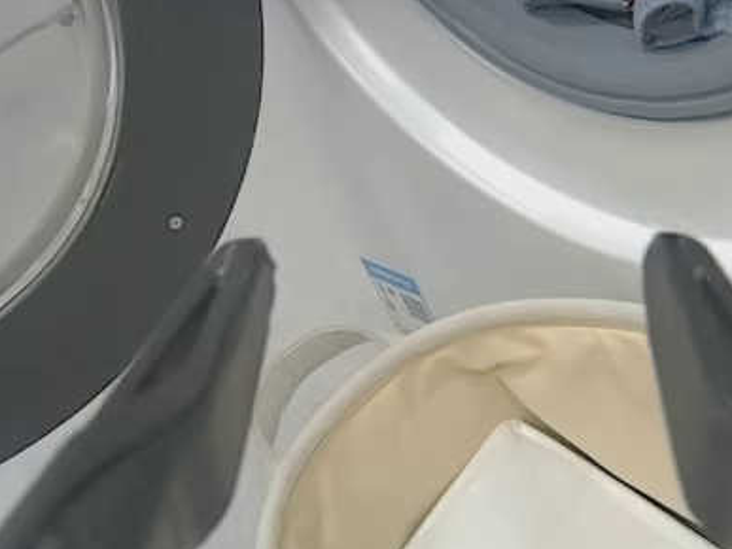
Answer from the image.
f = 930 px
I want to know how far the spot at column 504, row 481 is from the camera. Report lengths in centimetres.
About 54.7cm.

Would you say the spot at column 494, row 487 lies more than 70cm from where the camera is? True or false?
False

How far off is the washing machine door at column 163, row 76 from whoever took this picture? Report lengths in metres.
Somewhere near 0.504m.

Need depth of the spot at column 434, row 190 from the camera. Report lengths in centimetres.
The spot at column 434, row 190 sits about 57.9cm away.

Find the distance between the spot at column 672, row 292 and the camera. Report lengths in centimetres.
Close to 9.7cm.

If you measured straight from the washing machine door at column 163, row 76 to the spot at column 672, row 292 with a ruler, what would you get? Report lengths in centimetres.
It's about 44.4cm.

